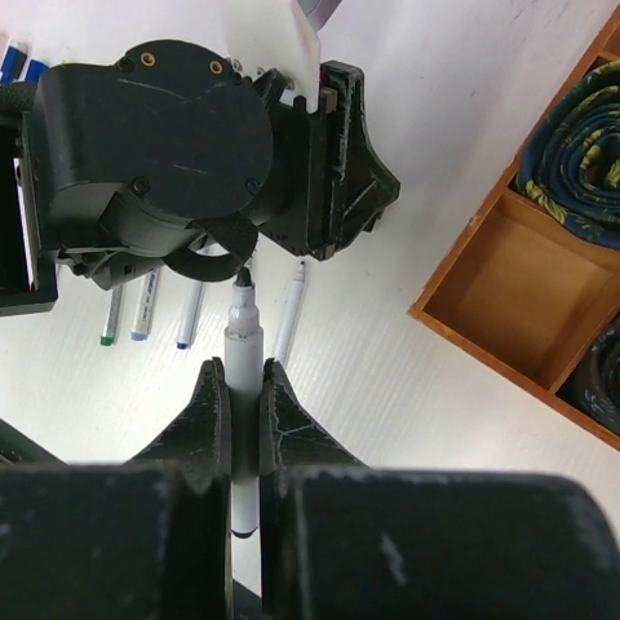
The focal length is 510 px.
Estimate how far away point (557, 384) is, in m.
0.28
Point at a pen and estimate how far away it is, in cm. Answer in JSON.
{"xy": [142, 323], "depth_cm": 40.1}
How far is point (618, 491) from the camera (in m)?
0.31
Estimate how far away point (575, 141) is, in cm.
27.7
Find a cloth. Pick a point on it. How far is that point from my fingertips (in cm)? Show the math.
Where the fingertips would meet: pixel (249, 368), depth ≈ 14.9 cm
Cloth: pixel (596, 160), depth ≈ 27.8 cm
Forward = object depth - fingertip depth = 27.8 - 14.9 = 12.9 cm
Right of the fingertips ≈ 19.2 cm
Down from the fingertips ≈ -10.1 cm
Straight-line distance = √(forward² + right² + down²) = √(12.9² + 19.2² + (-10.1)²) = 25.2 cm
